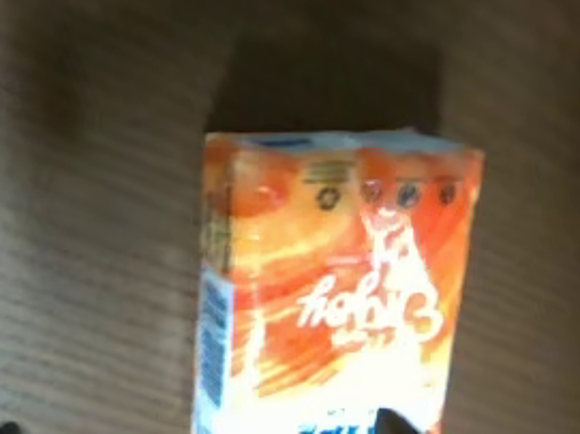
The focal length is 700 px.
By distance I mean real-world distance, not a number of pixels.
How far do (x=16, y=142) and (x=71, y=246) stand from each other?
25mm

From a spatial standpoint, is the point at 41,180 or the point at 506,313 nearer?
the point at 41,180

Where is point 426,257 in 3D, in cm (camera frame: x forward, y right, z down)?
(14.0, 2.6, 0.8)

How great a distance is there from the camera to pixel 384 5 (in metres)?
0.158

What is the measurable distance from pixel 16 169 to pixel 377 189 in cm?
7.0

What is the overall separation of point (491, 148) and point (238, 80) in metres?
0.070

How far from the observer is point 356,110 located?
0.162 metres

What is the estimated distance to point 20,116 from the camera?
5.14 inches

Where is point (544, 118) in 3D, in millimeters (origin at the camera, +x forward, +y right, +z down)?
(186, 63, -25)

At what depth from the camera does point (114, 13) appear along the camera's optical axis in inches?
5.24

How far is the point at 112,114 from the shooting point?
5.45 inches

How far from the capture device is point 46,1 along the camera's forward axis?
127 millimetres

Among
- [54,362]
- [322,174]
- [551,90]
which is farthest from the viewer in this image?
[551,90]

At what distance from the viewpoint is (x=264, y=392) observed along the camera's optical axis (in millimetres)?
135

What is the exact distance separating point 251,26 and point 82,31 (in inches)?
1.40

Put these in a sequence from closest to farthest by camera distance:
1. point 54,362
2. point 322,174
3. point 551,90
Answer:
point 322,174 → point 54,362 → point 551,90

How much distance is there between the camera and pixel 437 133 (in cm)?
17.3

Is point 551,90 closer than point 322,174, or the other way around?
point 322,174

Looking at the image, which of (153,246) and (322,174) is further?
(153,246)

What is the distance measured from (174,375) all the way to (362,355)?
47mm

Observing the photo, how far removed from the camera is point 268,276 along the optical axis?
0.128 metres

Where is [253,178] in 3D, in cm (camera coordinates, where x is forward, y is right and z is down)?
(12.4, -0.7, -0.7)

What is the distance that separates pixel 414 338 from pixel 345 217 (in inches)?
1.25
